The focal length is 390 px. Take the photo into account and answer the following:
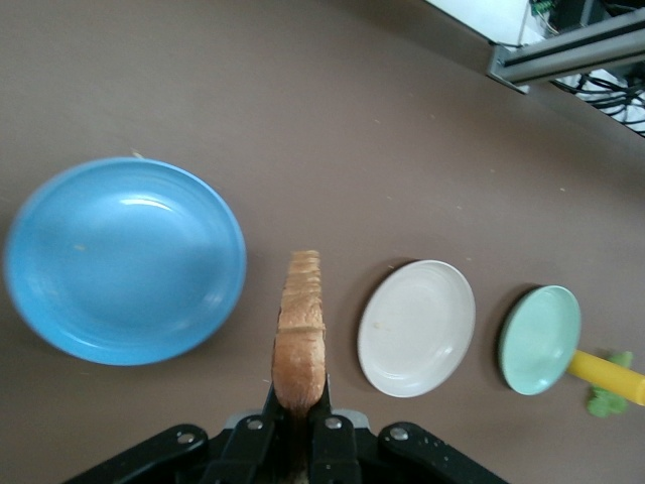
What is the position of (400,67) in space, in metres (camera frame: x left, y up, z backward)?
(-0.092, 0.223, -0.482)

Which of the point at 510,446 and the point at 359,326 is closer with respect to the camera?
the point at 359,326

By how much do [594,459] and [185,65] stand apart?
1.112 metres

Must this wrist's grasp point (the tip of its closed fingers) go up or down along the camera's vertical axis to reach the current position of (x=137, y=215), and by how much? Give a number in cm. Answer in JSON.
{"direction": "up", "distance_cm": 9.2}

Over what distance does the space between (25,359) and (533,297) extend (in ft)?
2.293

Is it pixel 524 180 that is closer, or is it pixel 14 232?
pixel 14 232

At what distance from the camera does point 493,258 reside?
24.29 inches

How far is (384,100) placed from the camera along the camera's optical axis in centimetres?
48.1

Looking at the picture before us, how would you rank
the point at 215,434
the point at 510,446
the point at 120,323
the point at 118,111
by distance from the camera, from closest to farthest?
1. the point at 118,111
2. the point at 120,323
3. the point at 215,434
4. the point at 510,446

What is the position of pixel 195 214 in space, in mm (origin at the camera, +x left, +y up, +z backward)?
(132, 32, -392)

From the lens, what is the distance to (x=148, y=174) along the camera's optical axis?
0.362 metres

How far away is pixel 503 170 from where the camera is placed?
593mm

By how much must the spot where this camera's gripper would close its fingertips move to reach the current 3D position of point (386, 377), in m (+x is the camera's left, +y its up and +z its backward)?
(-0.095, -0.122, -0.382)

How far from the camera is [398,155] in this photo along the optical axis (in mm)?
504

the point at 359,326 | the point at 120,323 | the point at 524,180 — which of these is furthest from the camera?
the point at 524,180

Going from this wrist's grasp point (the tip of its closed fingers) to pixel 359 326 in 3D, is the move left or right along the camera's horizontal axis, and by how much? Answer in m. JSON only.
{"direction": "right", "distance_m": 0.055}

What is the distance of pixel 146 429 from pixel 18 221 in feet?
0.808

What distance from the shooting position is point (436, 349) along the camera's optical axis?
583 millimetres

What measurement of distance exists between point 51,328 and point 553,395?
2.750 ft

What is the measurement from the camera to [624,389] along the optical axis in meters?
0.659

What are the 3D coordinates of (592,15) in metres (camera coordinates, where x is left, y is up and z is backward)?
(-0.374, 0.324, -0.545)

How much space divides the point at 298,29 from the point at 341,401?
0.463 m

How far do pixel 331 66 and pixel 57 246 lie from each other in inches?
13.16

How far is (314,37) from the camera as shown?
1.404 feet

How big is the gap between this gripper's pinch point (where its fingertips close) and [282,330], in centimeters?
4.1

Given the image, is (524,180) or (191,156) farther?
(524,180)

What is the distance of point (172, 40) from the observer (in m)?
0.367
